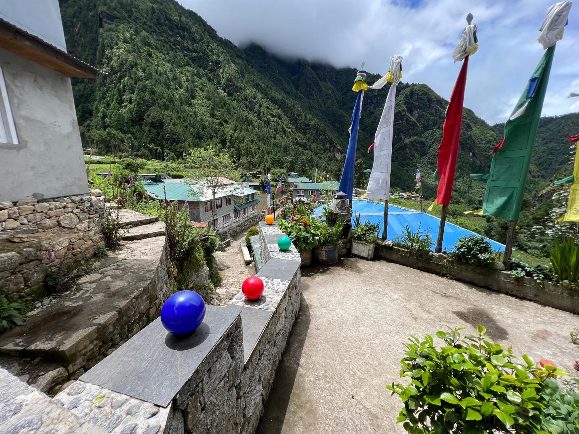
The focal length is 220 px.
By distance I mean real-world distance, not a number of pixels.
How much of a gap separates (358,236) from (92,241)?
6.63m

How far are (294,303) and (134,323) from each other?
234 centimetres

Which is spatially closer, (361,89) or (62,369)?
(62,369)

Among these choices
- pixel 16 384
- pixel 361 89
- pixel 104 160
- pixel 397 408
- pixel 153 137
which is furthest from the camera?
pixel 153 137

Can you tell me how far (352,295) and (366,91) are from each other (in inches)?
254

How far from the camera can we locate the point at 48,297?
2754mm

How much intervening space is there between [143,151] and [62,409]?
6028 centimetres

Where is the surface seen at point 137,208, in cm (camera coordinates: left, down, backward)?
(471, -26, -684)

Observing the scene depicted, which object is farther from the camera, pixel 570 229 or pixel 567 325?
pixel 570 229

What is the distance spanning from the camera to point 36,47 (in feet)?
8.55

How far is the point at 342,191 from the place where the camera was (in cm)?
761

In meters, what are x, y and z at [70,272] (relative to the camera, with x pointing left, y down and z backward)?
(3.15, 0.80, -3.19)

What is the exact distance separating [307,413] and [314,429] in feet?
0.58

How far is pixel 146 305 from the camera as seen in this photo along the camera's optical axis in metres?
3.09

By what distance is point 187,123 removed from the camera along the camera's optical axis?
200 ft

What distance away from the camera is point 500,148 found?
5.00 meters

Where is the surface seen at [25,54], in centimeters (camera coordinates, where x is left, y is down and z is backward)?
(330, -203, -276)

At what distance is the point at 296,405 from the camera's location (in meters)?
2.67

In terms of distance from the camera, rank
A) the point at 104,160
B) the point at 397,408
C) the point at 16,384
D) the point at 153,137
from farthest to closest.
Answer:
the point at 153,137
the point at 104,160
the point at 397,408
the point at 16,384

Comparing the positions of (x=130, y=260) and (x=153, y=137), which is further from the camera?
(x=153, y=137)

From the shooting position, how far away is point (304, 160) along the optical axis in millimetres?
77875

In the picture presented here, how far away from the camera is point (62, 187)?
3.29 m

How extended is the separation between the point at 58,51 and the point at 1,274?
9.10 ft
